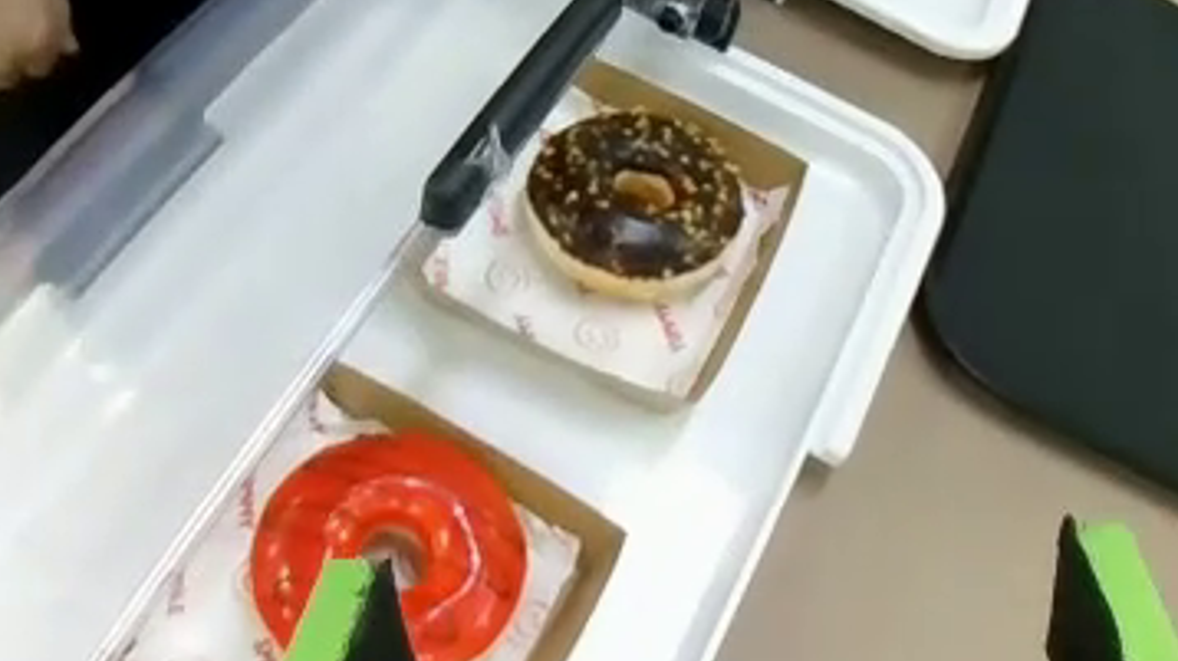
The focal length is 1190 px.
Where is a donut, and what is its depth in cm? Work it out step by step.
Location: (409, 501)
Endpoints: (262, 518), (525, 579)
Apparent size = sqrt((525 - 262)^2 + (579 - 518)^2) = 270 px
Physical size: about 9.2 cm
Depth = focal length * physical size / apparent size = 1190 * 9.2 / 270 = 40.5 cm
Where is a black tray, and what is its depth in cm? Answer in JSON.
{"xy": [1153, 271], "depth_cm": 58.1}
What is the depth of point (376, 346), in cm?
46.7
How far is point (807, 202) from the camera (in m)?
0.551
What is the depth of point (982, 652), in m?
0.443
